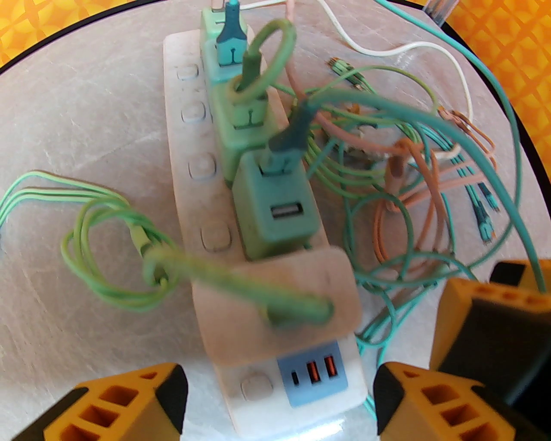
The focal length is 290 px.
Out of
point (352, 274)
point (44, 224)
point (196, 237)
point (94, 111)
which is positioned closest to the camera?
point (352, 274)

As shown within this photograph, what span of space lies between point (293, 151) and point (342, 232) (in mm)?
105

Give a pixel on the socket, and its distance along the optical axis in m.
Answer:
(183, 141), 0.154 m

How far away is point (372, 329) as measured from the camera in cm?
17.8

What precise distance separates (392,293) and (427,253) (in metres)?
0.039

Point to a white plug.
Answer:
(240,328)

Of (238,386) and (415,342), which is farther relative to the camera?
(415,342)

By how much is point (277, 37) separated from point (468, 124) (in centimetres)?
22.6

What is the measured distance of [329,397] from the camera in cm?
13.6

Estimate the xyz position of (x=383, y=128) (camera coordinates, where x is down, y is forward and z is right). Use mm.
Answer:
(-88, 225, 96)

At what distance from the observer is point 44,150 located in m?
0.177

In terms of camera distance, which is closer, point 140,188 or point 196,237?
point 196,237

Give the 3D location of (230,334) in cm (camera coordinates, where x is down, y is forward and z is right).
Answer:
(3.4, 9.0, -1.4)

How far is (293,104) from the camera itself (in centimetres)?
21.6

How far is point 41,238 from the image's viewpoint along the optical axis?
0.160m

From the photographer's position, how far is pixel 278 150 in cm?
10.0

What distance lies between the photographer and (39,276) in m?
0.153

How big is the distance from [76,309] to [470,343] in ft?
0.699

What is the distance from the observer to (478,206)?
0.218 metres
